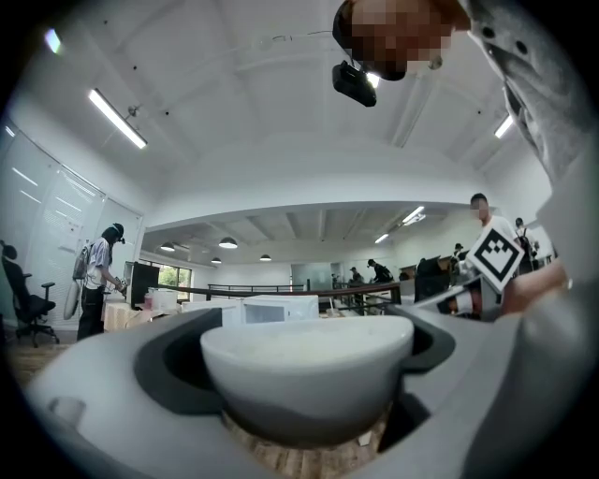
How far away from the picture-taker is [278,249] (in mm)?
6092

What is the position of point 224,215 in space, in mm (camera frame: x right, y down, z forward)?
(-1230, -371, 2058)

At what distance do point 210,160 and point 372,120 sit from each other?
3.199 m

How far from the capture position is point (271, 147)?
2.276 metres

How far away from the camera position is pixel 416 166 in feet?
6.415

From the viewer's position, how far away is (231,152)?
2.368 metres

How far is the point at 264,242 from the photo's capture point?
6.215m

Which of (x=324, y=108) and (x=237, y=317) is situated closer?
(x=237, y=317)

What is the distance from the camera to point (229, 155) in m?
2.342

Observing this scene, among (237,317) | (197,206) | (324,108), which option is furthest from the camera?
(197,206)

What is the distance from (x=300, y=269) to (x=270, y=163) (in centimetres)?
482.2

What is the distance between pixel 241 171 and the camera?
7.184 ft

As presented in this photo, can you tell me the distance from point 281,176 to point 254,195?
51.7 cm

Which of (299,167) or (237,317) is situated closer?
(237,317)

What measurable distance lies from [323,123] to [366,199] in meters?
1.598

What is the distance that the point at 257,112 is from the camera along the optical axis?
1.845 m

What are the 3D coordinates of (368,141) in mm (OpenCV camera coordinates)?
(1224, -1798, 2161)
